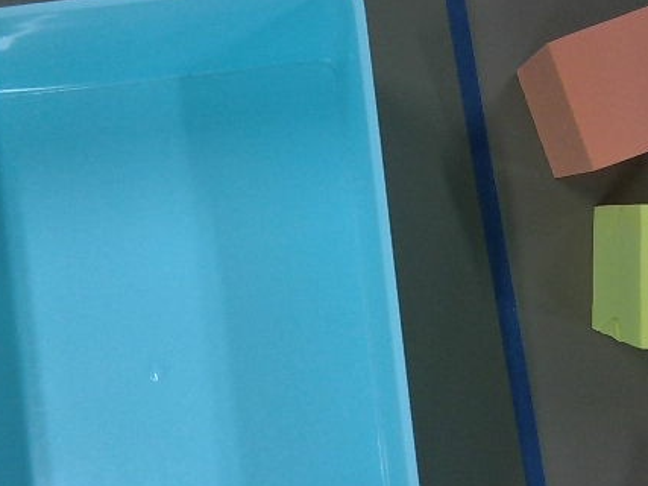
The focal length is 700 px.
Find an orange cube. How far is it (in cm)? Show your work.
Pixel: (618, 88)
Edge pixels: (595, 26), (640, 152)
Size in the image = sqrt((640 - 595)^2 + (152 - 26)^2) = 134 px
Real size: about 6.0 cm
Distance = focal length * real size / size in the image = 700 * 6.0 / 134 = 31.3 cm
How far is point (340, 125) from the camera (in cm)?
36.8
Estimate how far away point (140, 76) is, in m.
0.364
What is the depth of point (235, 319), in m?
0.367
